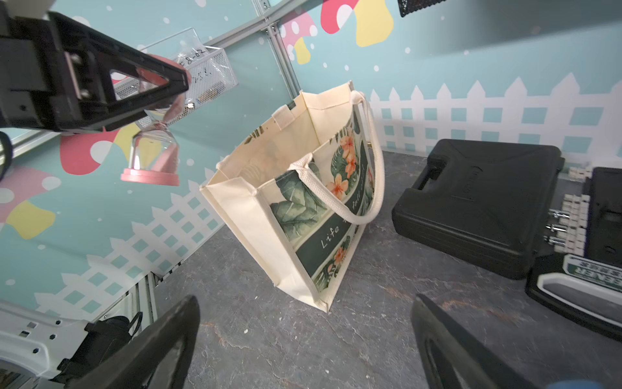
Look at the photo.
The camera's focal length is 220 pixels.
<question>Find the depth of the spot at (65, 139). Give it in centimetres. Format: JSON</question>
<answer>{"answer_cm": 49.9}</answer>
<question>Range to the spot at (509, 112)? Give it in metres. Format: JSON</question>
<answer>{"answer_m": 0.424}</answer>
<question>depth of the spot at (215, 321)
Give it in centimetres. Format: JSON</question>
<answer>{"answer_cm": 45.4}</answer>
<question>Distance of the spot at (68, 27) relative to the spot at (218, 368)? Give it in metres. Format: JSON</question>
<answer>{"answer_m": 0.460}</answer>
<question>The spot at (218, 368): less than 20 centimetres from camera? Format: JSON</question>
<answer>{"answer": false}</answer>
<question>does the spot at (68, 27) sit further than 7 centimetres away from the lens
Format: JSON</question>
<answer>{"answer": true}</answer>
